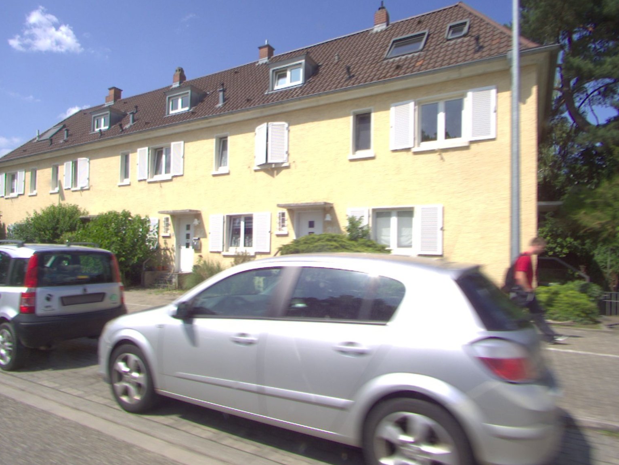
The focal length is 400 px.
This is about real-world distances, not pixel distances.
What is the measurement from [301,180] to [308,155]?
2.61 ft

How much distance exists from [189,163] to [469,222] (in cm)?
1057

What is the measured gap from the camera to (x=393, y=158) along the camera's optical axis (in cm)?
1169

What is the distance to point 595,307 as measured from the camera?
25.9 feet

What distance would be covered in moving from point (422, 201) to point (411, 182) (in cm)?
61

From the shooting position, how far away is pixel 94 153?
61.3 ft

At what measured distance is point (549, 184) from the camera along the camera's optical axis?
21.9 meters

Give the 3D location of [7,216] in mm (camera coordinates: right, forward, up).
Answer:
(-17534, 22434, 875)

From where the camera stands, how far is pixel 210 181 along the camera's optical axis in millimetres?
15071

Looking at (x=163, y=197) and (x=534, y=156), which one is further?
(x=163, y=197)

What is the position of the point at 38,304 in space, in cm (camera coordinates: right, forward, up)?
(-336, 478, -86)

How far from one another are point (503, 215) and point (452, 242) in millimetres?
1374

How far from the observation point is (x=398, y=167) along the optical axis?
11.6m

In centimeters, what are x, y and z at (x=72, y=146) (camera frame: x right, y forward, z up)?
(-1150, 1893, 402)

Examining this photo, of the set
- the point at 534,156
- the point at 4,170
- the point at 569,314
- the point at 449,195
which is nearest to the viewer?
the point at 569,314

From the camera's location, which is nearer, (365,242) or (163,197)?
(365,242)

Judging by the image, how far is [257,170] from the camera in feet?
45.9

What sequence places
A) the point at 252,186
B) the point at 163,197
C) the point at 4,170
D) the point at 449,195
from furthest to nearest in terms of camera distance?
the point at 4,170 > the point at 163,197 > the point at 252,186 > the point at 449,195

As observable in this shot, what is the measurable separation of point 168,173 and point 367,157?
10.6 metres

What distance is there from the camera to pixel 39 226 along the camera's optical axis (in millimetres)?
17246

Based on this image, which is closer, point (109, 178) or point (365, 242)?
point (365, 242)

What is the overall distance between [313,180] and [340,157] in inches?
45.1

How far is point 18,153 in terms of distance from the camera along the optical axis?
2284 cm
